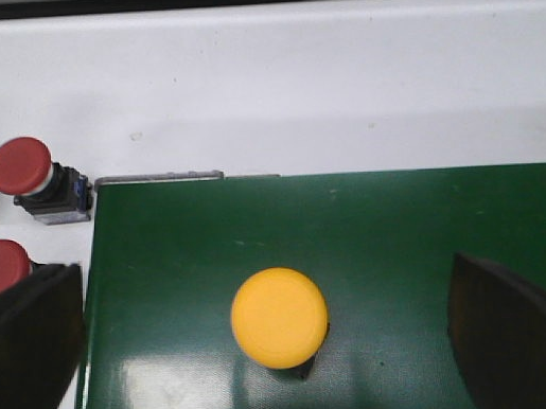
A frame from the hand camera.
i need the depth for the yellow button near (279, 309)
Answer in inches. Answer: 9 inches from the camera.
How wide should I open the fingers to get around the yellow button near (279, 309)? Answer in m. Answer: Something like 0.04 meters.
